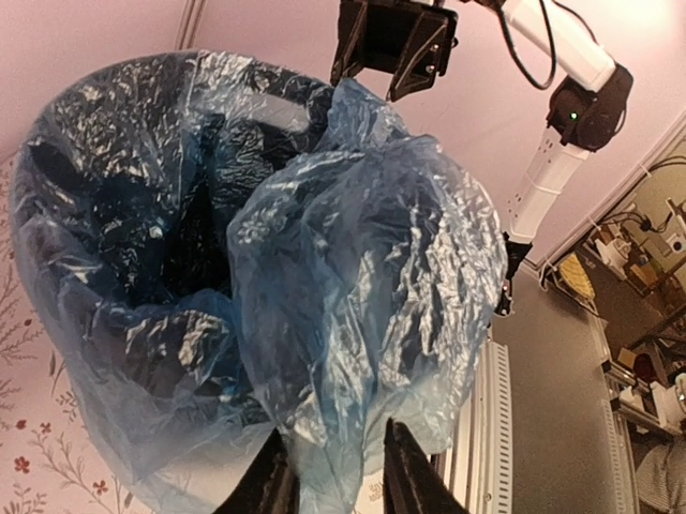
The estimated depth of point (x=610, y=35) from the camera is 48.1 cm.
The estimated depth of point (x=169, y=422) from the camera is 9.5 cm.
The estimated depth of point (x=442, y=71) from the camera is 29.6 cm.
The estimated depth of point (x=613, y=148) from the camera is 61.6 cm.
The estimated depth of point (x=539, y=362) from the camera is 61.2 cm.
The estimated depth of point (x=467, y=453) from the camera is 41.9 cm.
